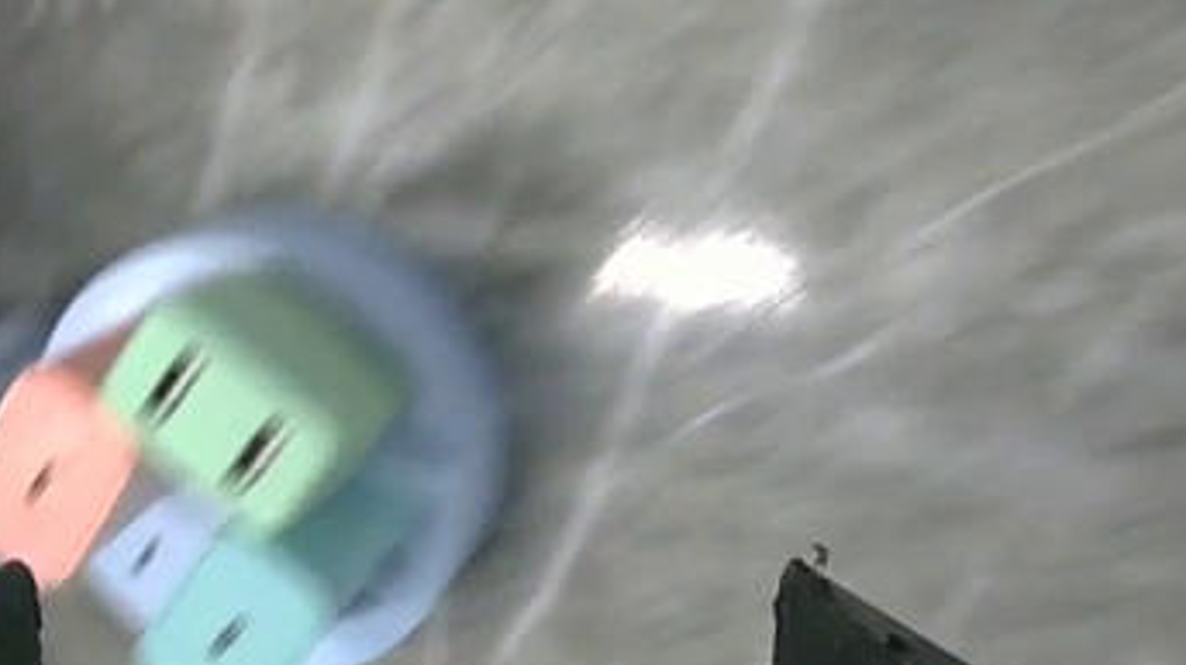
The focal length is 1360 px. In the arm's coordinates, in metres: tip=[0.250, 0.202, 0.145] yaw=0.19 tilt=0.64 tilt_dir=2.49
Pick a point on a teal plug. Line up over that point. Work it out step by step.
Teal plug: pixel (249, 615)
Where the gripper would land: (736, 279)
Error right in the picture ≈ -0.065 m
Error up in the picture ≈ -0.053 m
Picture right, in the arm's axes = (cos(yaw), sin(yaw)) = (cos(0.19), sin(0.19)) = (0.982, 0.189)
Picture up, in the arm's axes = (-sin(yaw), cos(yaw)) = (-0.189, 0.982)
Move = error right × picture right + error up × picture up = -0.065 × (0.982, 0.189) + (-0.053) × (-0.189, 0.982) = (-0.054, -0.064) m
Target = tip + move = (0.250, 0.202) + (-0.054, -0.064) = (0.196, 0.138) m
Distance to move = √((-0.054)² + (-0.064)²) = 0.084 m
Lined up to begin with (within 0.02 m)? 0.084 ≥ 0.02, so no
